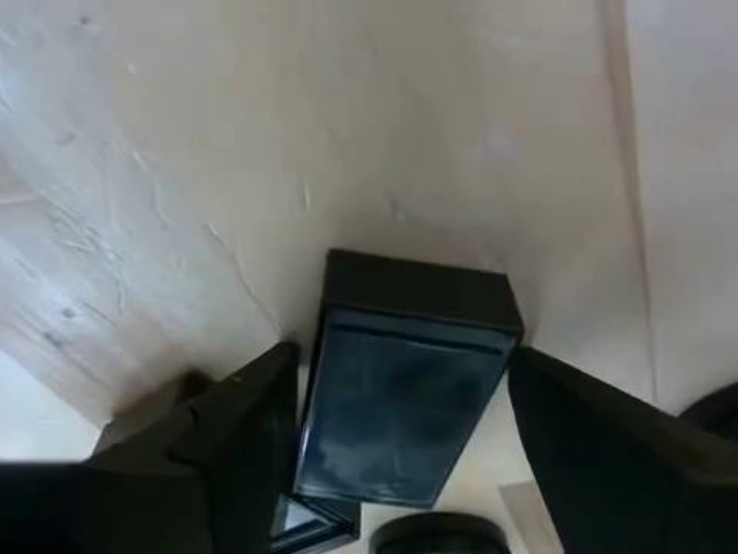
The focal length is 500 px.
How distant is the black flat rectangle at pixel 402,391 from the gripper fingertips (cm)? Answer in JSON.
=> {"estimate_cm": 1.9}
